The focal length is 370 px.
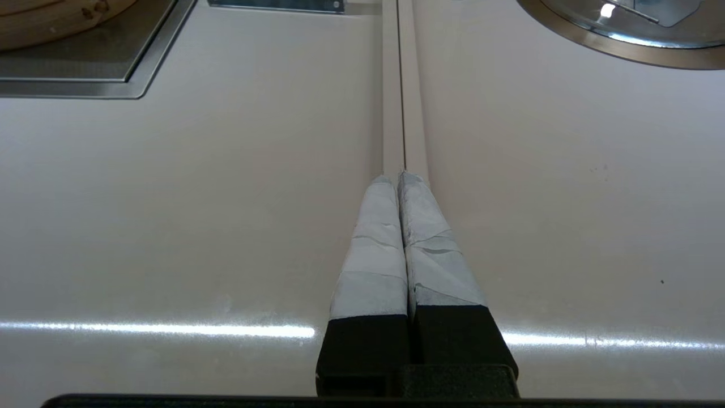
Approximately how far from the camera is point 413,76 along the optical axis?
21.0cm

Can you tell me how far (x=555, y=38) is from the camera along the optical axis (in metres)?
0.228

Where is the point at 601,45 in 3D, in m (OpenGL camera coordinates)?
(0.144, 0.099, -0.222)

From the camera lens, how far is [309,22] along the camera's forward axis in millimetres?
234

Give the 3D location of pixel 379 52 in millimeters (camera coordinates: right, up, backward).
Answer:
(9, 93, -219)

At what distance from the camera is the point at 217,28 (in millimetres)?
232

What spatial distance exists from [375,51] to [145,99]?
13.2 cm

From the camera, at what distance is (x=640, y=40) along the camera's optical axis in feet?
0.737

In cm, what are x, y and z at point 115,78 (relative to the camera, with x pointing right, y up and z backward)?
(-14.0, 7.4, -20.7)

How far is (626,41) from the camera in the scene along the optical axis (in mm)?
223

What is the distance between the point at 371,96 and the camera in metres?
0.202

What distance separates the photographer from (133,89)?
0.206 m

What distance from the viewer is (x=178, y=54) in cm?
21.9
